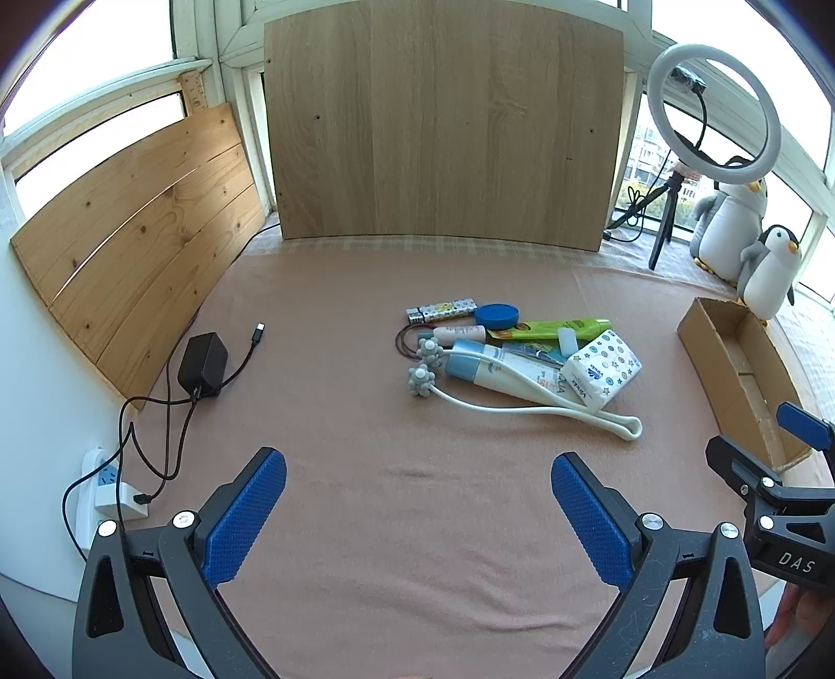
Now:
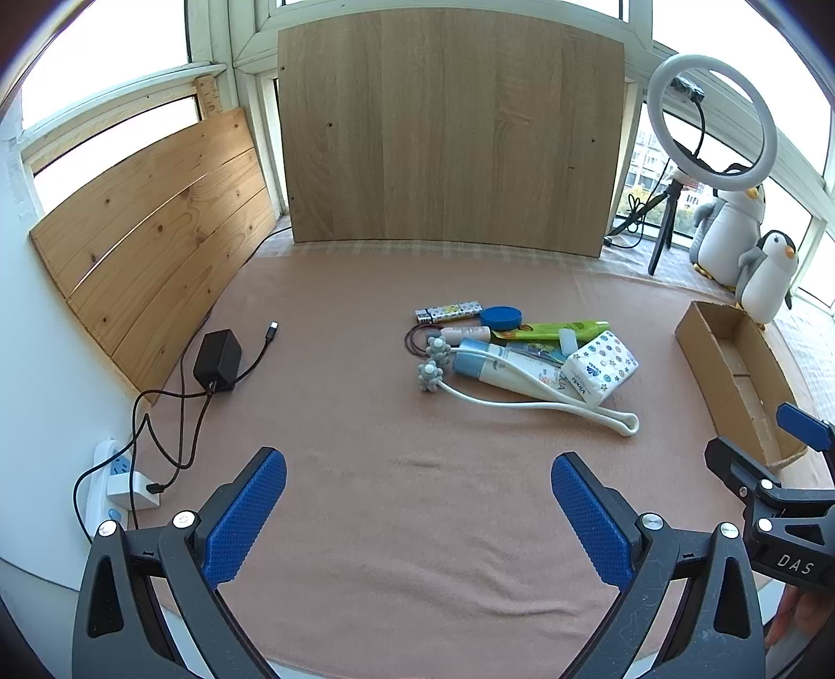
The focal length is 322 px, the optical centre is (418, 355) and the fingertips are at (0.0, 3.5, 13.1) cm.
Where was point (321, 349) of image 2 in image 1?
[309, 352]
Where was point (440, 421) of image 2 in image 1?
[433, 427]
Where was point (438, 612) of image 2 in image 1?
[432, 628]
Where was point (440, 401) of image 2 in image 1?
[433, 406]
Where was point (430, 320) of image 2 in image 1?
[422, 320]
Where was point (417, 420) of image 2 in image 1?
[409, 427]
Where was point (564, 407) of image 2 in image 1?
[565, 412]
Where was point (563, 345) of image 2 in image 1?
[563, 345]
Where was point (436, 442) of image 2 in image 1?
[430, 450]
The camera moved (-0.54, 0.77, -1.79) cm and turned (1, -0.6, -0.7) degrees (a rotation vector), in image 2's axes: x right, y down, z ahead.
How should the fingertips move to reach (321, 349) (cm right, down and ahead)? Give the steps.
In image 1: (309, 352)
Lens distortion: small
Corrected for the turn = (309, 352) rotated by (-1, 0.6, 0.7) degrees = (313, 356)
Shift in x = 313 - 321 = -8 px, too small to triangulate
Estimated depth ~ 36.5 cm
Right of the camera ~ -11.4 cm
Down from the camera ~ -0.7 cm
From the fingertips = (right, down, depth) - fingertips = (-11.4, -0.7, 36.5) - (0.0, 3.5, 13.1) = (-11.4, -4.2, 23.4) cm
Would closing now pinch that exact spot? no
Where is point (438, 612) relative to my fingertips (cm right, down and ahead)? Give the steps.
In image 1: (432, 628)
Lens distortion: too large to triangulate
Estimated depth ~ 18.9 cm
Right of the camera ~ 1.5 cm
Down from the camera ~ 19.7 cm
From the fingertips = (right, down, depth) - fingertips = (1.5, 19.7, 18.9) - (0.0, 3.5, 13.1) = (1.5, 16.2, 5.8) cm
Would closing now pinch that exact spot? no
